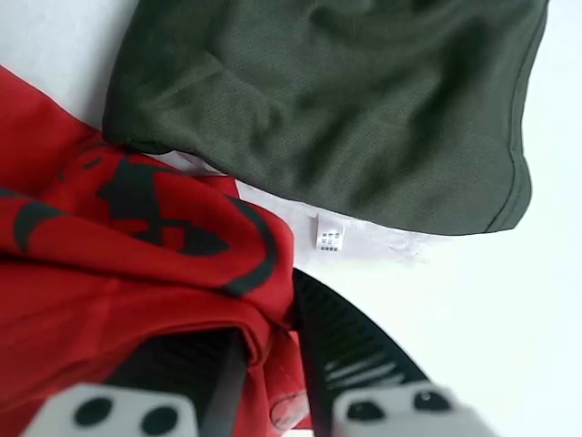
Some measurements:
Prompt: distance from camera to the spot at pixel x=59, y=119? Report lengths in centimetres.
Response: 16.8 centimetres

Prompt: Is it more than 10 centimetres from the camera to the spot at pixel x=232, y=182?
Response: yes

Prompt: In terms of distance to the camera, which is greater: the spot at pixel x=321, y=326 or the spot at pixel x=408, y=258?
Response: the spot at pixel x=408, y=258

